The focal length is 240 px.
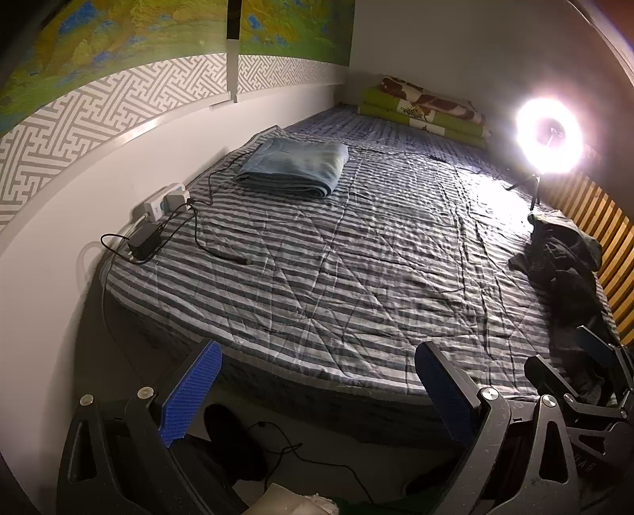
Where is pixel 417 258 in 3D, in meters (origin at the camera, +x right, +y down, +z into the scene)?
(0.183, -0.020, 0.425)

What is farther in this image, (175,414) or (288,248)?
(288,248)

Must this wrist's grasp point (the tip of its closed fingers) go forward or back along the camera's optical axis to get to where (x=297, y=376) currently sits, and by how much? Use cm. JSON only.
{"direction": "forward", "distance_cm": 13.8}

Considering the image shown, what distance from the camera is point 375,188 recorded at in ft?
1.961

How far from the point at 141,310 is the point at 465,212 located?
0.759 m

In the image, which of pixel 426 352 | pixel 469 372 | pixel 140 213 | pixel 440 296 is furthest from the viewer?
pixel 140 213

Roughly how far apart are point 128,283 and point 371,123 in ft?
4.743

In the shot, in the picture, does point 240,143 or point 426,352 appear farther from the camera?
point 240,143

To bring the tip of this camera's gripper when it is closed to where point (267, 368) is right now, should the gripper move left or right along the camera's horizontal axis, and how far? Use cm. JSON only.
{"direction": "left", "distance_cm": 6.1}

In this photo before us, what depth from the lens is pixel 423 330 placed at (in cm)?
32.0

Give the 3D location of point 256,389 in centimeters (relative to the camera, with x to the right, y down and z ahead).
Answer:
(-8.6, 16.7, 30.2)

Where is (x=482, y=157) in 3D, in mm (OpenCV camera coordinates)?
(925, -629, 1043)

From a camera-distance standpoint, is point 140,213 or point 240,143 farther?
point 240,143

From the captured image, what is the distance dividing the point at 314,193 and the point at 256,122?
1.743ft

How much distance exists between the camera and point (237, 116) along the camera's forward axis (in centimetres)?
67.9

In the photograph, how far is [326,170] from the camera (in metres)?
0.565

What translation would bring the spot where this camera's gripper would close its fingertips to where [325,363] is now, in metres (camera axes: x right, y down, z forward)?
(0.009, 0.081, 0.152)

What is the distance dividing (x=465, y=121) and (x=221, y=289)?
1.693m

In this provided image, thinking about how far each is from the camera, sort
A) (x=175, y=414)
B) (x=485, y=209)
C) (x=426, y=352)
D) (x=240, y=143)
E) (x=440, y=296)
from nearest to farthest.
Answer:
(x=175, y=414) < (x=426, y=352) < (x=440, y=296) < (x=485, y=209) < (x=240, y=143)

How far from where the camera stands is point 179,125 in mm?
466

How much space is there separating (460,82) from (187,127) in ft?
6.454

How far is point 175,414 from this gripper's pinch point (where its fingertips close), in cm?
8.5

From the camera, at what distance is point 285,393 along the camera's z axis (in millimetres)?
285

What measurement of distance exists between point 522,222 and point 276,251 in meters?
0.759

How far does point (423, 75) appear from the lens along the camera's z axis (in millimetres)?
1344

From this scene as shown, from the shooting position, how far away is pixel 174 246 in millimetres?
415

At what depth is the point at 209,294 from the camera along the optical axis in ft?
1.134
